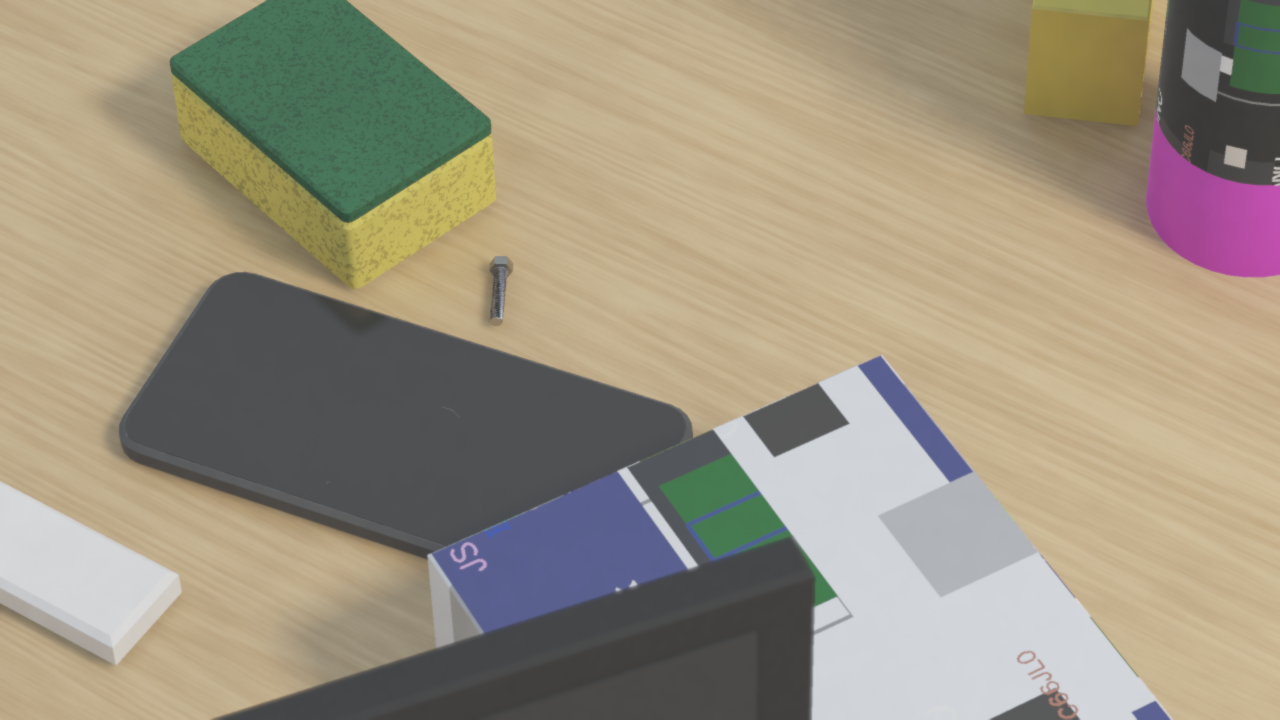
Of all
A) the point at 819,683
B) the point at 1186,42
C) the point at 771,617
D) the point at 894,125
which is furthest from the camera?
the point at 894,125

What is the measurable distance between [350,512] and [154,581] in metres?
0.059

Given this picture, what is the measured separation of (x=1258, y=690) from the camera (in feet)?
3.617

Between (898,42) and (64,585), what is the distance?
327 millimetres

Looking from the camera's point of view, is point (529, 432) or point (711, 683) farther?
point (529, 432)

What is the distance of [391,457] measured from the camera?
1151mm

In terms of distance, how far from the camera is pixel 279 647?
111.8cm

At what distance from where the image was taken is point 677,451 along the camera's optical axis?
108.2cm

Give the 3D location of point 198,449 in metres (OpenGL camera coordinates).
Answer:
(-0.126, -0.026, -1.155)

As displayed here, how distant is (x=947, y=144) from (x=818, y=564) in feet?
0.736

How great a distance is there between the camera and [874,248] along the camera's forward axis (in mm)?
1212

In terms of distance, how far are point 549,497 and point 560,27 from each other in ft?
0.649

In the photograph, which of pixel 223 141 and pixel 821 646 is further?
pixel 223 141

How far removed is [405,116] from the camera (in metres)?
1.202

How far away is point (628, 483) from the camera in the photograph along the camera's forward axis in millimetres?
1075

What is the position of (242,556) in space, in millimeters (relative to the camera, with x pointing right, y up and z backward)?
(-112, -56, -1139)

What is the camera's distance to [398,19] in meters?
1.280
